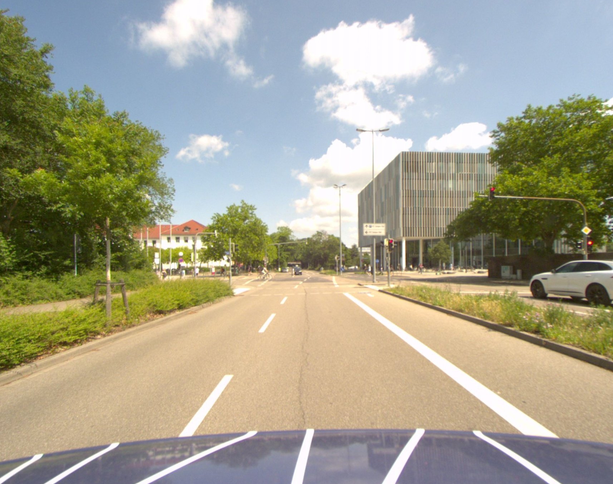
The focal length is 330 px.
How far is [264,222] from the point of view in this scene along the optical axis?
54231mm

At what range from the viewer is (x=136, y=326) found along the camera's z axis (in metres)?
8.40

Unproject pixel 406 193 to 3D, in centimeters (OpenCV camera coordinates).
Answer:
(2310, -1106, 7631)

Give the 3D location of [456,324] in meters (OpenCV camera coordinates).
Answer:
(3.85, 2.14, 8.16)

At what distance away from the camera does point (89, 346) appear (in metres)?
6.60

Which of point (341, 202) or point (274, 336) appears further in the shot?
point (341, 202)

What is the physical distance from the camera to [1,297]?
1154 cm

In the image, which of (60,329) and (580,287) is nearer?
(60,329)

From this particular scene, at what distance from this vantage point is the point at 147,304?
993 centimetres

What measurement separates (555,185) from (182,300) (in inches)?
1037

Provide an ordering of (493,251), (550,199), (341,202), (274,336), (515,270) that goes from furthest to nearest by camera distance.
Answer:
1. (493,251)
2. (341,202)
3. (515,270)
4. (550,199)
5. (274,336)

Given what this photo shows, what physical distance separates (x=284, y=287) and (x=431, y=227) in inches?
2330

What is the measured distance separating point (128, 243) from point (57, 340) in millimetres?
15532

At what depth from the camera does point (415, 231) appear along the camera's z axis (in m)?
75.8

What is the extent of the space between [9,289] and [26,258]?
2241 mm

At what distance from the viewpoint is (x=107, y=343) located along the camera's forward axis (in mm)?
6873

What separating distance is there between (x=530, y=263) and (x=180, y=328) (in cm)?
3258

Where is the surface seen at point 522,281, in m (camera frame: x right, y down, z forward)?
(20.03, 3.69, 29.73)

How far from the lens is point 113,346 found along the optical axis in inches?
270

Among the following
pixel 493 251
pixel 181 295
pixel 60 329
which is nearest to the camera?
pixel 60 329

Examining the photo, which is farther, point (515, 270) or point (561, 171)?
point (515, 270)

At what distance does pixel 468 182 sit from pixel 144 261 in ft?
246

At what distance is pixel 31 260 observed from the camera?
1481 centimetres
